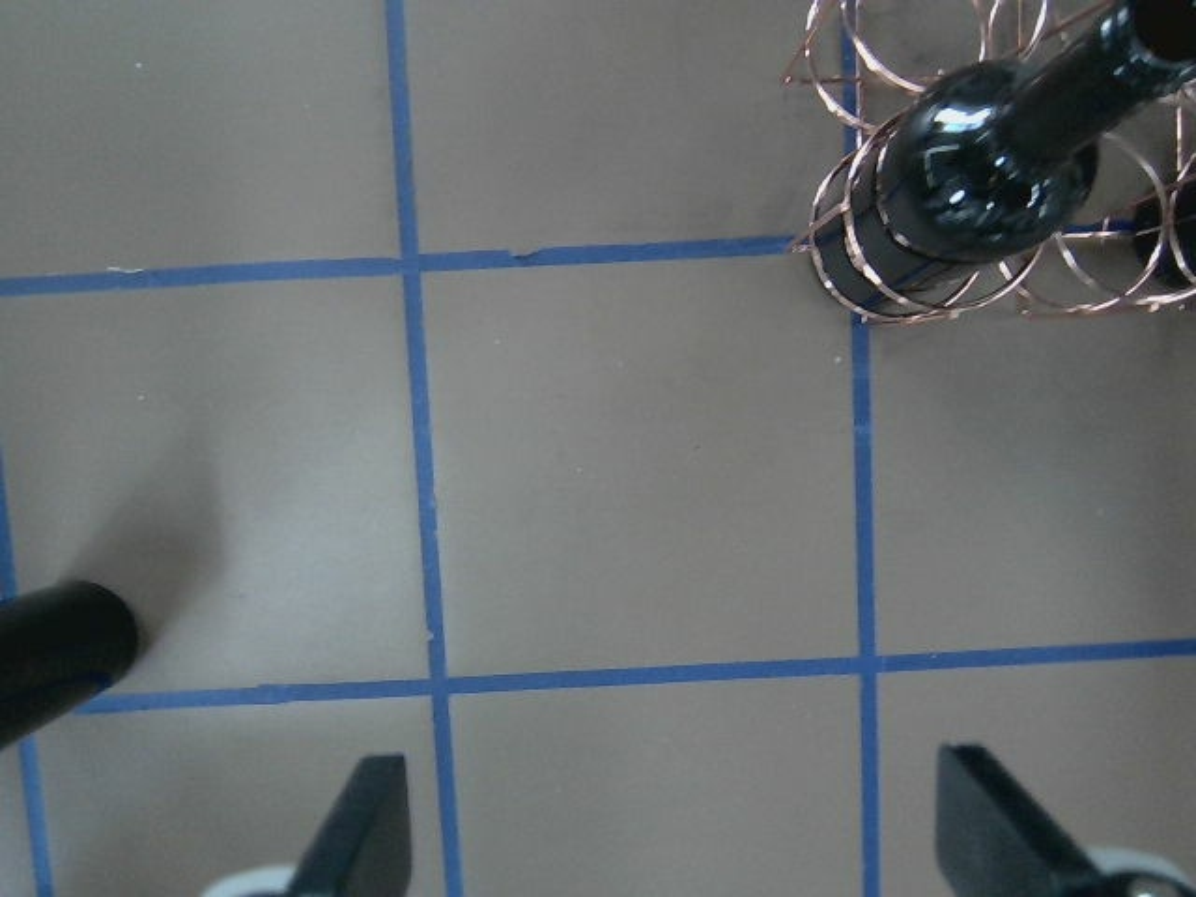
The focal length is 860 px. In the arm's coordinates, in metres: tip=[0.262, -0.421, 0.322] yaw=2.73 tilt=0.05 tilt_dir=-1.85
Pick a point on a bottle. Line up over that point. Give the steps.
Bottle: at (982, 169)
Where the gripper would land: (630, 528)
Error right in the picture ≈ 0.119 m
Error up in the picture ≈ 0.147 m
Picture right, in the arm's axes = (cos(yaw), sin(yaw)) = (cos(2.73), sin(2.73)) = (-0.916, 0.400)
Picture up, in the arm's axes = (-sin(yaw), cos(yaw)) = (-0.400, -0.916)
Move = error right · picture right + error up · picture up = 0.119 · (-0.916, 0.400) + 0.147 · (-0.400, -0.916) = (-0.168, -0.087) m
Goal = tip + move = (0.262, -0.421) + (-0.168, -0.087) = (0.094, -0.508) m
Length of the move = √((-0.168)² + (-0.087)²) = 0.189 m
Lined up to begin with (within 0.02 m)? 0.189 ≥ 0.02, so no
